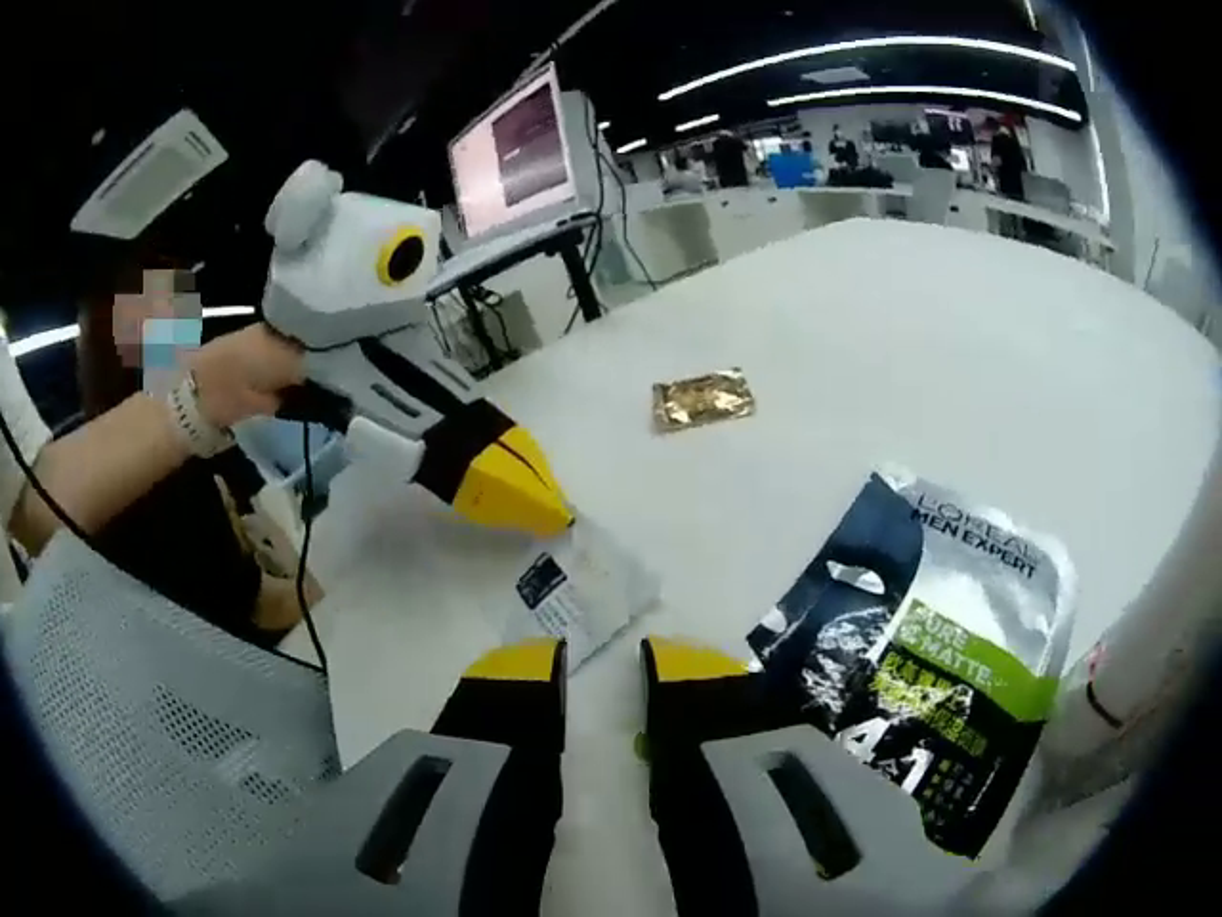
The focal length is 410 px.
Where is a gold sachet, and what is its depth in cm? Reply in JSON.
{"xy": [703, 398], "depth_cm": 25.5}
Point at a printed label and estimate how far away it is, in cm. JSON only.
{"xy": [569, 589], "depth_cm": 16.7}
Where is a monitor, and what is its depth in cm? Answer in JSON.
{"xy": [516, 149], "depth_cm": 47.5}
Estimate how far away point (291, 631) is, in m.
0.190
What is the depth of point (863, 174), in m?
1.477
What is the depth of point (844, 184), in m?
1.616
